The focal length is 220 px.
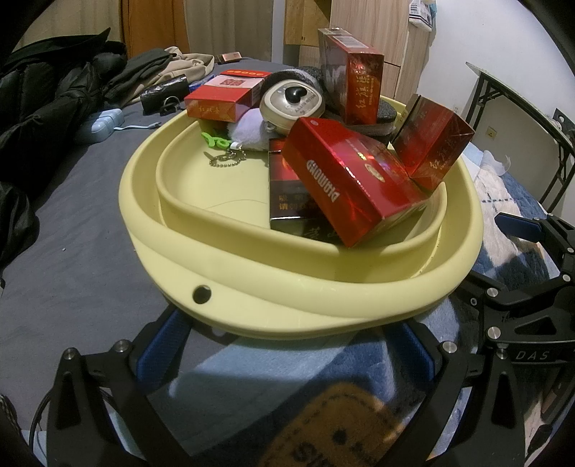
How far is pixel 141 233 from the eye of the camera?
9.3 centimetres

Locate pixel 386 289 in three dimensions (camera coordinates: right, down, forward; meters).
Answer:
(0.037, 0.020, 0.074)

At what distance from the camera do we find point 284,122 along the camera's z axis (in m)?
0.137

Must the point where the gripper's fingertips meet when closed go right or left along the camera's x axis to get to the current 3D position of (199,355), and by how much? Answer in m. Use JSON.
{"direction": "left", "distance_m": 0.041}

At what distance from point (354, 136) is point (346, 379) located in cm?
11.4

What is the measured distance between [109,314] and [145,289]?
32 mm

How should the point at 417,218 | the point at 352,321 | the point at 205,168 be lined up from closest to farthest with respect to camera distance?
the point at 352,321 → the point at 417,218 → the point at 205,168

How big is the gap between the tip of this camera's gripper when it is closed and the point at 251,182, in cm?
8.1

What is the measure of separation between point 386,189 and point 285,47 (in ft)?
7.936

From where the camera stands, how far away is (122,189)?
0.373ft

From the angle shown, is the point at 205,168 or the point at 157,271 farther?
the point at 205,168

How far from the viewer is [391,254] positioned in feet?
0.303

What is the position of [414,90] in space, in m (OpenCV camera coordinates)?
(1.085, -1.203, 1.321)

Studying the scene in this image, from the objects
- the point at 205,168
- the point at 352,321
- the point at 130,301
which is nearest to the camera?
the point at 352,321

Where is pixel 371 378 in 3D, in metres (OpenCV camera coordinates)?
(0.041, 0.068, 0.082)

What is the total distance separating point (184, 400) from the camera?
72mm

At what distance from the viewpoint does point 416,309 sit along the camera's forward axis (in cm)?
7.3

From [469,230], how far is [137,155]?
230 millimetres

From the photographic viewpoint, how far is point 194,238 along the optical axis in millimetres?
111

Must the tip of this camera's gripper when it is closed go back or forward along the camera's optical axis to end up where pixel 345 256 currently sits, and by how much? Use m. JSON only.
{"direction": "back", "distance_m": 0.040}

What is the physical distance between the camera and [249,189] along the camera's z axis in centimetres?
15.4

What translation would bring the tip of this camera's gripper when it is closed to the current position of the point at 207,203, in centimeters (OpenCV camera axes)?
(-5.4, -5.6, 1.6)

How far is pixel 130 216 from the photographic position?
9.9cm

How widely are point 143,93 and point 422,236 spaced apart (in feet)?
1.257

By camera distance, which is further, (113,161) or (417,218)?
(113,161)

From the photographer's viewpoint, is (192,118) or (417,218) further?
(192,118)

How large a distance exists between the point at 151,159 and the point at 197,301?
132mm
